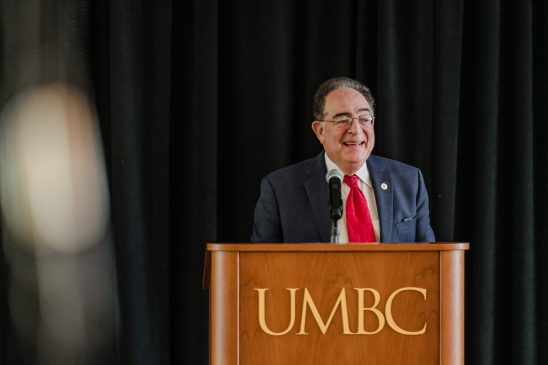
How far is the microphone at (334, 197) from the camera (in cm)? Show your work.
Edge pixels: (334, 168), (334, 220)
Actual span across the line of sight: about 13.8 cm
Span in pixels = 220 - 168 = 52 px
Focal length: about 2310 px
Depth = focal length * actual span / span in pixels = 2310 * 13.8 / 52 = 613.0 cm
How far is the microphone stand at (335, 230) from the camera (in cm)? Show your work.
Edge pixels: (336, 221), (334, 243)
Actual span across the line of sight: about 6.1 cm
Span in pixels = sqrt((336 - 334)^2 + (243 - 221)^2) = 22 px
Depth = focal length * actual span / span in pixels = 2310 * 6.1 / 22 = 640.5 cm
